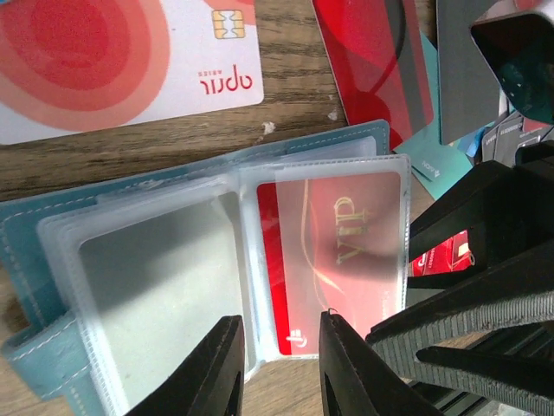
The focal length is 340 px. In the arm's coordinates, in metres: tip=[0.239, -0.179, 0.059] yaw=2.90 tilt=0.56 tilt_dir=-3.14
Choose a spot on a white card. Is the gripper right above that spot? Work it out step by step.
White card: pixel (87, 65)
Where the gripper would land: (230, 279)
Offset right in the picture ≈ -0.035 m
Offset up in the picture ≈ 0.074 m
Picture right, in the arm's axes = (cos(yaw), sin(yaw)) = (cos(2.90), sin(2.90)) = (-0.971, 0.239)
Picture up, in the arm's axes = (-sin(yaw), cos(yaw)) = (-0.239, -0.971)
Move = offset right · picture right + offset up · picture up = -0.035 · (-0.971, 0.239) + 0.074 · (-0.239, -0.971) = (0.016, -0.080) m
Goal = tip + move = (0.239, -0.179) + (0.016, -0.080) = (0.255, -0.259) m
Length of the move = √(0.016² + (-0.080)²) = 0.082 m
Lined up (within 0.02 m)? 0.082 ≥ 0.02, so no
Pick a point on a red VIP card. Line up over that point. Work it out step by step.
Red VIP card: pixel (372, 36)
Where the gripper would land: (230, 279)
Offset right in the picture ≈ 0.078 m
Offset up in the picture ≈ 0.090 m
Picture right, in the arm's axes = (cos(yaw), sin(yaw)) = (cos(2.90), sin(2.90)) = (-0.971, 0.239)
Picture up, in the arm's axes = (-sin(yaw), cos(yaw)) = (-0.239, -0.971)
Move = offset right · picture right + offset up · picture up = 0.078 · (-0.971, 0.239) + 0.090 · (-0.239, -0.971) = (-0.097, -0.069) m
Goal = tip + move = (0.239, -0.179) + (-0.097, -0.069) = (0.142, -0.248) m
Length of the move = √((-0.097)² + (-0.069)²) = 0.119 m
Lined up before moving (within 0.02 m)? 0.119 ≥ 0.02, so no
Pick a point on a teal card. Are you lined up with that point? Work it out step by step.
Teal card: pixel (439, 165)
Where the gripper would land: (230, 279)
Offset right in the picture ≈ 0.139 m
Offset up in the picture ≈ 0.027 m
Picture right, in the arm's axes = (cos(yaw), sin(yaw)) = (cos(2.90), sin(2.90)) = (-0.971, 0.239)
Picture up, in the arm's axes = (-sin(yaw), cos(yaw)) = (-0.239, -0.971)
Move = offset right · picture right + offset up · picture up = 0.139 · (-0.971, 0.239) + 0.027 · (-0.239, -0.971) = (-0.141, 0.007) m
Goal = tip + move = (0.239, -0.179) + (-0.141, 0.007) = (0.098, -0.172) m
Length of the move = √((-0.141)² + 0.007²) = 0.141 m
Lined up (within 0.02 m)? 0.141 ≥ 0.02, so no
